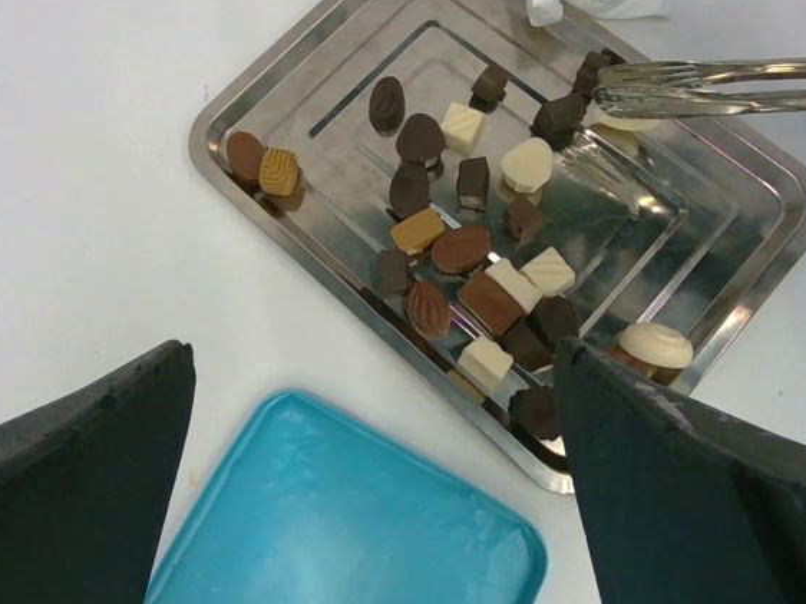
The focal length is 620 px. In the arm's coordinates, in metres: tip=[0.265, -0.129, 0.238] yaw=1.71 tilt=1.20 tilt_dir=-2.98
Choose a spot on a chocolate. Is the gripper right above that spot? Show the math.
Chocolate: at (389, 91)
Going straight down, the gripper lands at: (407, 425)
Gap right in the image ≈ -0.006 m
Gap up in the image ≈ 0.216 m
Image right, in the arm's axes = (cos(yaw), sin(yaw)) = (cos(1.71), sin(1.71)) = (-0.139, 0.990)
Image up, in the arm's axes = (-sin(yaw), cos(yaw)) = (-0.990, -0.139)
Move = gap right × image right + gap up × image up = -0.006 × (-0.139, 0.990) + 0.216 × (-0.990, -0.139) = (-0.213, -0.036) m
New position = tip + move = (0.265, -0.129) + (-0.213, -0.036) = (0.052, -0.165) m
Length of the move = √((-0.213)² + (-0.036)²) = 0.216 m
Lined up (within 0.02 m)? 0.216 ≥ 0.02, so no
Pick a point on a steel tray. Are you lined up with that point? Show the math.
Steel tray: at (684, 224)
Going straight down, the gripper lands at: (407, 425)
Gap right in the image ≈ 0.177 m
Gap up in the image ≈ 0.118 m
Image right, in the arm's axes = (cos(yaw), sin(yaw)) = (cos(1.71), sin(1.71)) = (-0.139, 0.990)
Image up, in the arm's axes = (-sin(yaw), cos(yaw)) = (-0.990, -0.139)
Move = gap right × image right + gap up × image up = 0.177 × (-0.139, 0.990) + 0.118 × (-0.990, -0.139) = (-0.141, 0.159) m
New position = tip + move = (0.265, -0.129) + (-0.141, 0.159) = (0.124, 0.030) m
Length of the move = √((-0.141)² + 0.159²) = 0.213 m
Lined up (within 0.02 m)? 0.213 ≥ 0.02, so no
